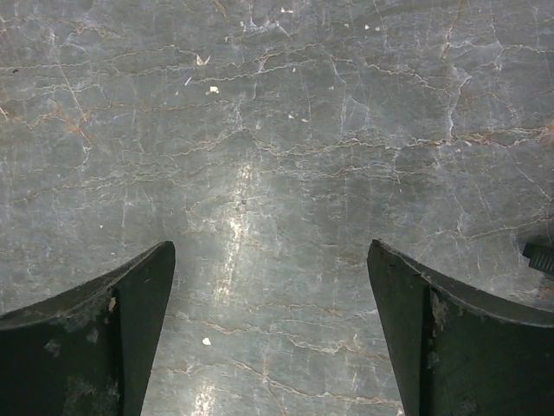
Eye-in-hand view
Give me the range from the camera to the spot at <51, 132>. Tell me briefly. It's about 301 mm away.
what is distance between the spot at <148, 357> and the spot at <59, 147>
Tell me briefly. It comes to 258 mm.
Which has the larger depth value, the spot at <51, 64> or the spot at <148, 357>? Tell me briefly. The spot at <51, 64> is deeper.
